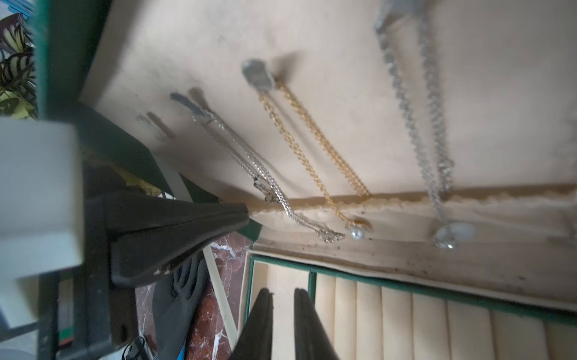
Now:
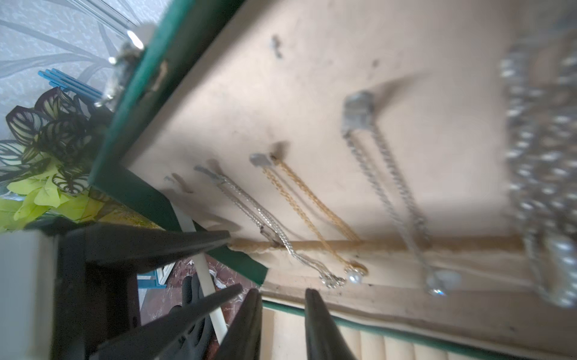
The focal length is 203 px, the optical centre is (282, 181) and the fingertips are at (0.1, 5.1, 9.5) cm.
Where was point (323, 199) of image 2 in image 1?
[332, 138]
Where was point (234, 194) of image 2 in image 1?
[223, 137]
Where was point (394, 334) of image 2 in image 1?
[393, 284]
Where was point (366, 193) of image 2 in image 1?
[390, 128]
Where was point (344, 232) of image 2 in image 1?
[352, 183]
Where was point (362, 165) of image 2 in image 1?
[395, 82]
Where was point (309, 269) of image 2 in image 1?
[306, 228]
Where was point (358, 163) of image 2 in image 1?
[389, 79]
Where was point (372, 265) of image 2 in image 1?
[377, 221]
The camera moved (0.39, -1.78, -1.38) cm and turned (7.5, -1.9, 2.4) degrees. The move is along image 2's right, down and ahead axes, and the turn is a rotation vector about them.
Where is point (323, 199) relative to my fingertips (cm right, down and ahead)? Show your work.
In image 1: (332, 138)
Lens distortion: small, but non-square pixels can throw off triangulation
Depth by eye ≈ 10.1 cm
Right of the camera = (x - centre x) · depth / focal length = (323 - 282) · 10.1 / 203 = 2.0 cm
Down from the camera = (y - centre y) · depth / focal length = (199 - 181) · 10.1 / 203 = 0.9 cm
Offset = (right, down, depth) - fingertips = (2.0, 0.9, 10.1) - (0.1, 5.1, 9.5) = (1.9, -4.2, 0.6) cm
Is that point where the fingertips would close? no
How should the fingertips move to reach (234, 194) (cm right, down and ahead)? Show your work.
In image 1: (223, 137)
Lens distortion: small, but non-square pixels can throw off triangulation
Depth by eye ≈ 12.5 cm
Right of the camera = (x - centre x) · depth / focal length = (234 - 282) · 12.5 / 203 = -3.0 cm
Down from the camera = (y - centre y) · depth / focal length = (194 - 181) · 12.5 / 203 = 0.8 cm
Offset = (right, down, depth) - fingertips = (-3.0, 0.8, 12.5) - (0.1, 5.1, 9.5) = (-3.1, -4.3, 3.0) cm
Is that point where the fingertips would close? no
